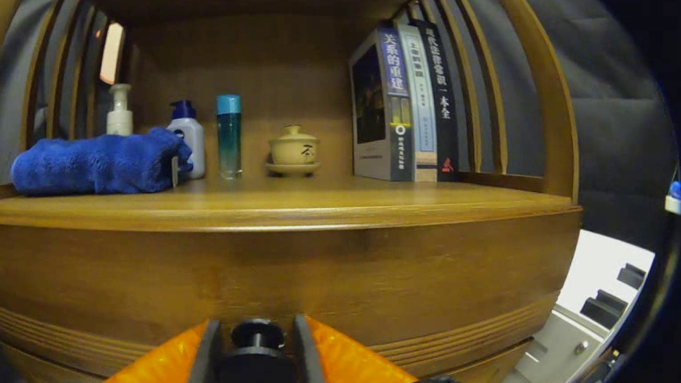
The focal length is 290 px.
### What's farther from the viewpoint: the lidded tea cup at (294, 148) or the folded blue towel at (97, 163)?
lidded tea cup

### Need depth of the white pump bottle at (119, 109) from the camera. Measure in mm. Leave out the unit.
355

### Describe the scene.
A wooden shelf unit with slatted sides holds a rolled blue towel, some bottles, a small lidded cup on a saucer, and three upright books with Chinese text on their spines. The orange and black gripper is at the bottom of the view. Dark material and a white object are visible to the right.

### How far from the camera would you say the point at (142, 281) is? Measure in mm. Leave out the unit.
125

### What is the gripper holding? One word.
Nothing

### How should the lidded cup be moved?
Gently, upright, supported by its saucer.

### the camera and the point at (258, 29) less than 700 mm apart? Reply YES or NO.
YES

